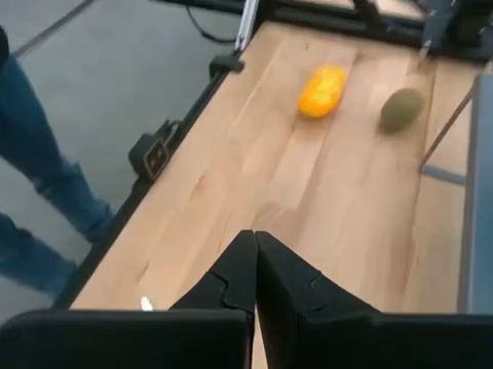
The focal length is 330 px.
Is the smooth round yellow-orange fruit near (x=319, y=96)'s width bigger than 12 centimeters? (Y/N) Answer: N.
What distance separates the smooth round yellow-orange fruit near (x=319, y=96) from the camera? Answer: 47.9 centimeters.
